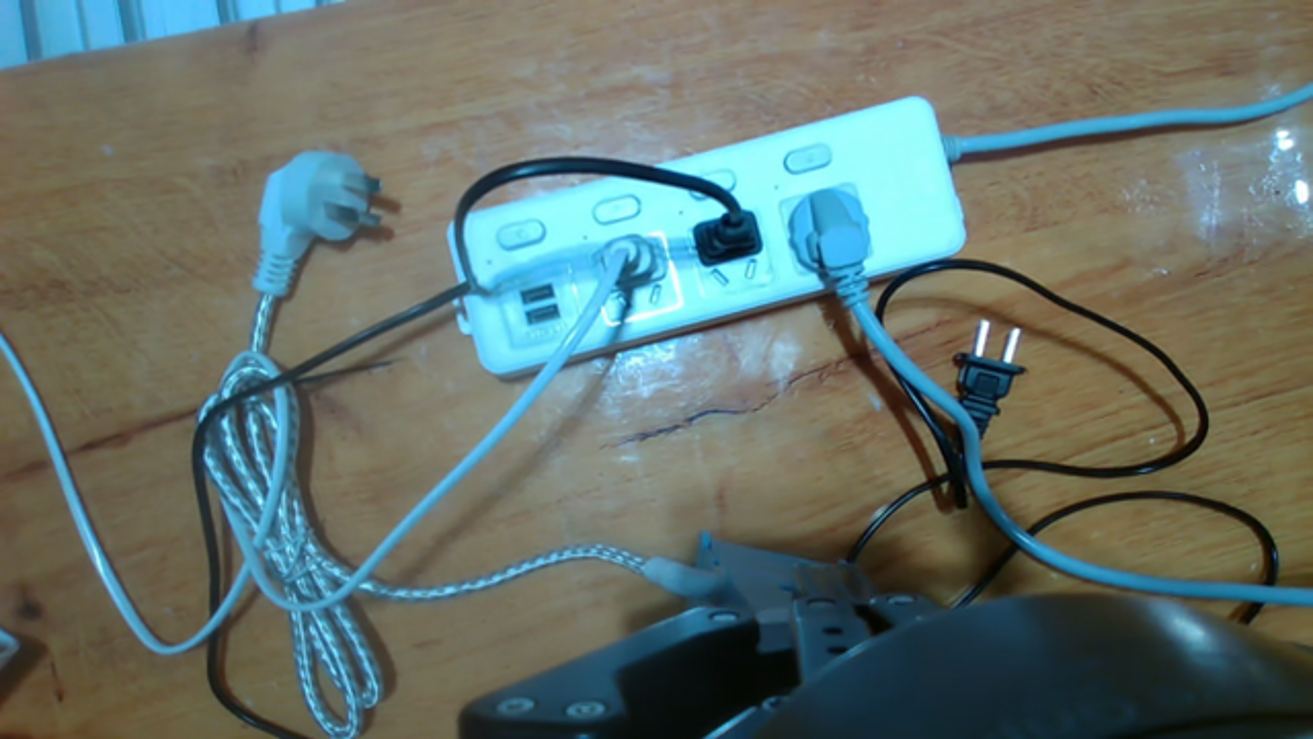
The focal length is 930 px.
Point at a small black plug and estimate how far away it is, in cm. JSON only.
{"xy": [987, 372], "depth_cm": 40.5}
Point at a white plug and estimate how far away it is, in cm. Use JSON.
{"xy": [321, 187], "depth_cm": 39.4}
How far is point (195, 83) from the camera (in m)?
0.426
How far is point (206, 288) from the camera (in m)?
0.423
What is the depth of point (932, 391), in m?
0.374
